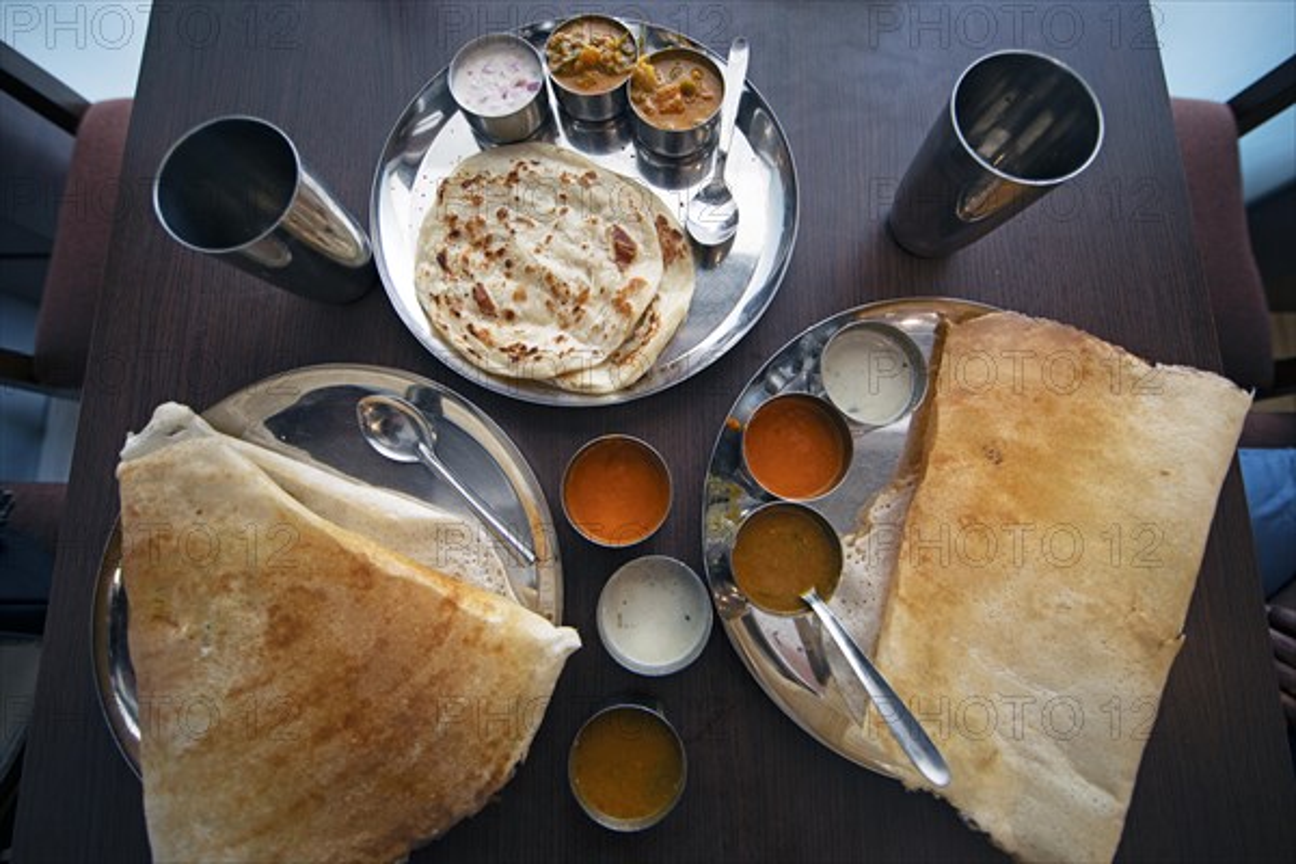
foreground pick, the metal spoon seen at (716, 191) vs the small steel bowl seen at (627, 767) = the small steel bowl
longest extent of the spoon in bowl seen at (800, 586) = 177 millimeters
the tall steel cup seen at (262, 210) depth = 452 millimeters
